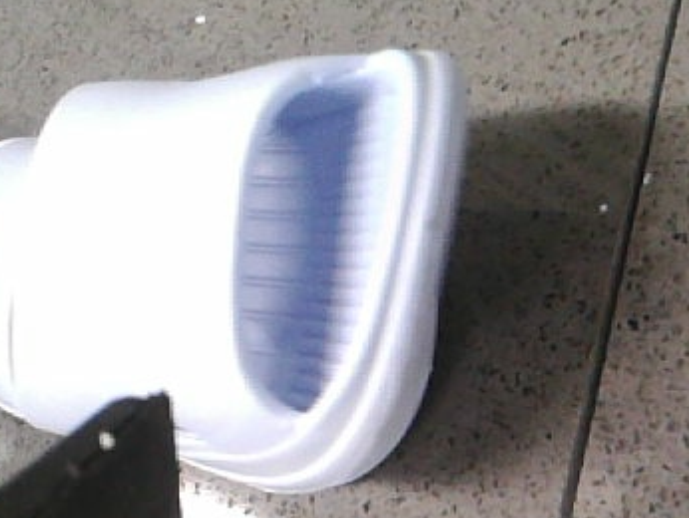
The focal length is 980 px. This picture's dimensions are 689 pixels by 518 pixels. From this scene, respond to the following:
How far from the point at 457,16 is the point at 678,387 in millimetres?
144

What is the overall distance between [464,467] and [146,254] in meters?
0.098

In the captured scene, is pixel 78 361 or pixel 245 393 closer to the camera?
pixel 245 393

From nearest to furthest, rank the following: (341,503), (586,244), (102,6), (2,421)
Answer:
(586,244), (341,503), (2,421), (102,6)

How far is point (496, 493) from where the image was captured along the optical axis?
24.9 cm

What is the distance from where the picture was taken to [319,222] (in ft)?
0.744

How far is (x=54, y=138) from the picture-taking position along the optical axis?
0.256m

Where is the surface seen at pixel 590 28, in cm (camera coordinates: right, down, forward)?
(7.1, -6.7, 27.6)

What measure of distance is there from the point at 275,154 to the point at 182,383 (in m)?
0.054

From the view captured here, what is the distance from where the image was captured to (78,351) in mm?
245

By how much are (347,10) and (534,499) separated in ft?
0.612

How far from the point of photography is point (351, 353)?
7.66 inches

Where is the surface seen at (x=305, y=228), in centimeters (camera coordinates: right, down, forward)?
(-0.9, -0.7, 22.5)

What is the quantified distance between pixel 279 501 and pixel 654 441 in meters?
0.115

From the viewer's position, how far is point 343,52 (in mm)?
341

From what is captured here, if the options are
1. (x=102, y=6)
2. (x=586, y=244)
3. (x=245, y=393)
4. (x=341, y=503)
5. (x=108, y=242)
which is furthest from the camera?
(x=102, y=6)

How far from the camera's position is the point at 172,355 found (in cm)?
22.2

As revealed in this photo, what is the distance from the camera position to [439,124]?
189mm

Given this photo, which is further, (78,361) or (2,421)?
(2,421)

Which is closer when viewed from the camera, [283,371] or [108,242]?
[283,371]

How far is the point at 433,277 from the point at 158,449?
0.092m

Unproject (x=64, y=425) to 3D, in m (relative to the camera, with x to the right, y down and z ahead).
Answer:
(-0.072, 0.042, 0.267)

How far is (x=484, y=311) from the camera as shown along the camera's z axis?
0.268m
